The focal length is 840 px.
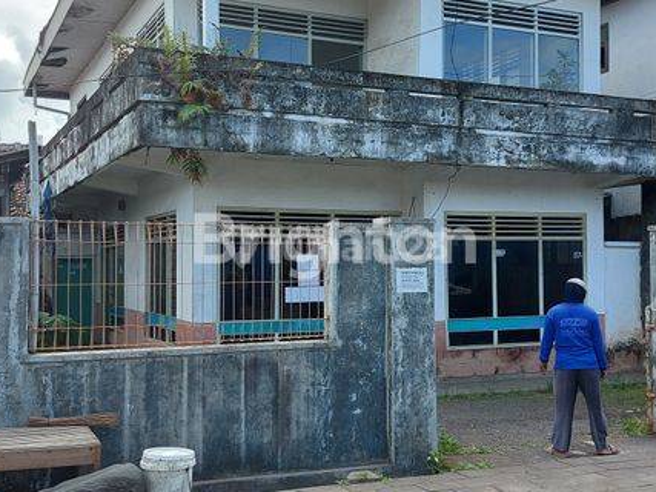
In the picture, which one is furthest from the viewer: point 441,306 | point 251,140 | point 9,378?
point 441,306

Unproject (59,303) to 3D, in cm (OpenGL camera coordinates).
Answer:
(-218, -47, -688)

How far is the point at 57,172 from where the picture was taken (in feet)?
46.4

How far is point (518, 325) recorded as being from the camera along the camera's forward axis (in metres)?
12.7

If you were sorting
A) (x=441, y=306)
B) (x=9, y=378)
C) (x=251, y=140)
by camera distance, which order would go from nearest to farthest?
(x=9, y=378)
(x=251, y=140)
(x=441, y=306)

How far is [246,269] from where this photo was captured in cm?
805

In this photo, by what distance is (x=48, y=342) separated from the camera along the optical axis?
6.42 metres

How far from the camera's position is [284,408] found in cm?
695

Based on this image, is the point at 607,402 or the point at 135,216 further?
the point at 135,216

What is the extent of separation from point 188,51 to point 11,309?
4.49 m

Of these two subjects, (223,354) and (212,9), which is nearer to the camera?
(223,354)

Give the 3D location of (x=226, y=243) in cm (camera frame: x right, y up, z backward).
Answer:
(-102, 2, -853)

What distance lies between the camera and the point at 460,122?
1120 cm

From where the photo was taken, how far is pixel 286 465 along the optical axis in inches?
274

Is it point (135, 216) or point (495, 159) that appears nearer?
point (495, 159)

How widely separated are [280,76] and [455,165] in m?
2.68

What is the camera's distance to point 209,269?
9894mm

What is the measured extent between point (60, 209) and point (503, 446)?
1121cm

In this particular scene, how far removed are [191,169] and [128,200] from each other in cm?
460

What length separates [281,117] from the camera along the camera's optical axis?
10231mm

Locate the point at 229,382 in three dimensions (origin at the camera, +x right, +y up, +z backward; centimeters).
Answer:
(-79, -109, -680)

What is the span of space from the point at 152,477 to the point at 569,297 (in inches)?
172

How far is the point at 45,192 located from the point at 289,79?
19.7ft
